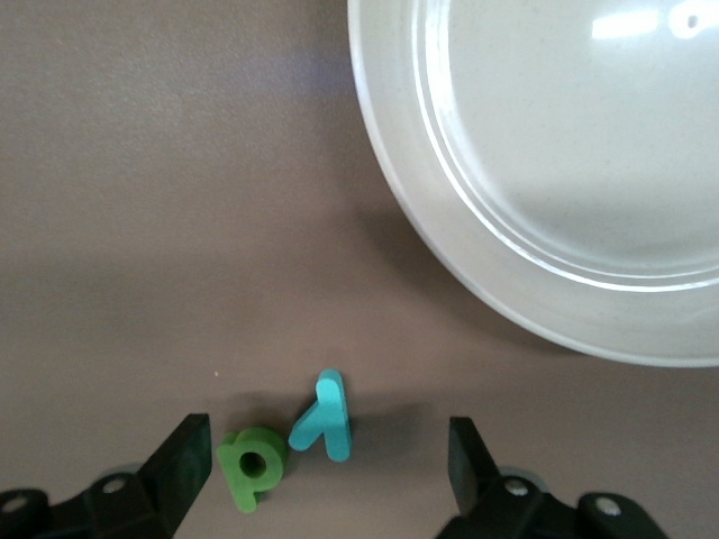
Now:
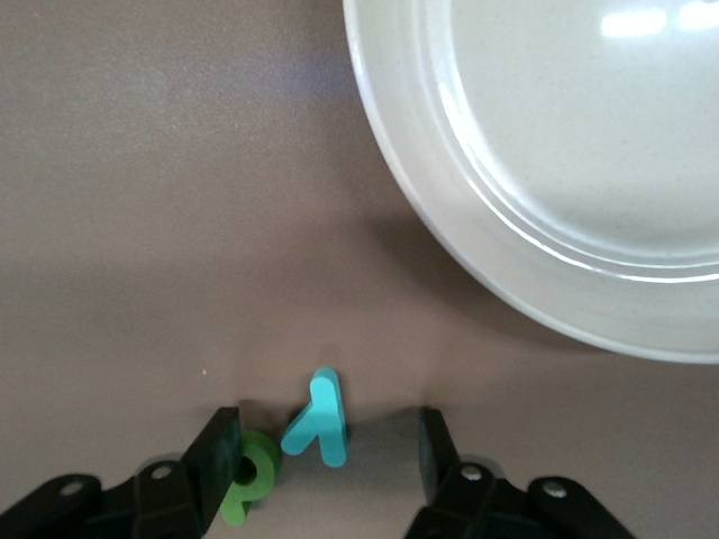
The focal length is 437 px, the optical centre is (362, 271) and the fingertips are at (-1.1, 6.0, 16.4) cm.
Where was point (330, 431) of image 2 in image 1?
[335, 427]
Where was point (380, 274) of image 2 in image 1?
[373, 270]
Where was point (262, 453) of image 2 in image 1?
[270, 448]
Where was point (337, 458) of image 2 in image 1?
[341, 453]
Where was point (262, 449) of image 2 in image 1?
[269, 445]
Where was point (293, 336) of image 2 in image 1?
[296, 333]
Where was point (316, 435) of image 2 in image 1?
[321, 431]
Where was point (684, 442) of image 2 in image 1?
[663, 436]
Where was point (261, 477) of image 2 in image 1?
[270, 470]
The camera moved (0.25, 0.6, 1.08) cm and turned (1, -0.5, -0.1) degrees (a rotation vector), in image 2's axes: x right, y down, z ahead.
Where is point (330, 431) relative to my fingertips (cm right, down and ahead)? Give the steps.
Same point in image 1: (335, 427)
Lens distortion: small
With the camera's turn undone = (335, 427) rotated by (-1, 0.5, 0.1) degrees = (338, 436)
Parallax in x = 338 − 330 = 8 px, too small to triangulate
Depth by eye ≈ 15.0 cm
Right of the camera = (x − centre x) × depth / focal length = (330 − 362) × 15.0 / 437 = -1.1 cm
Down from the camera = (y − centre y) × depth / focal length = (431 − 271) × 15.0 / 437 = 5.5 cm
From the fingertips = (right, down, depth) − fingertips = (-1.1, 5.5, 15.0) − (-1.1, 6.0, 16.4) = (0.0, -0.5, -1.4) cm
If I closed now, would that point be between the fingertips? yes
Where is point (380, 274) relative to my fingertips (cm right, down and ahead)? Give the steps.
Same point in image 1: (373, 270)
Lens distortion: small
With the camera's turn undone = (373, 270) rotated by (-1, 0.5, 0.1) degrees = (377, 278)
Parallax in y = 278 − 274 = 4 px, too small to triangulate
Depth by eye ≈ 14.4 cm
Right of the camera = (x − centre x) × depth / focal length = (380 − 362) × 14.4 / 437 = 0.6 cm
Down from the camera = (y − centre y) × depth / focal length = (274 − 271) × 14.4 / 437 = 0.1 cm
From the fingertips = (right, down, depth) − fingertips = (0.6, 0.1, 14.4) − (-1.1, 6.0, 16.4) = (1.7, -5.9, -2.0) cm
If I closed now, would that point be between the fingertips? no
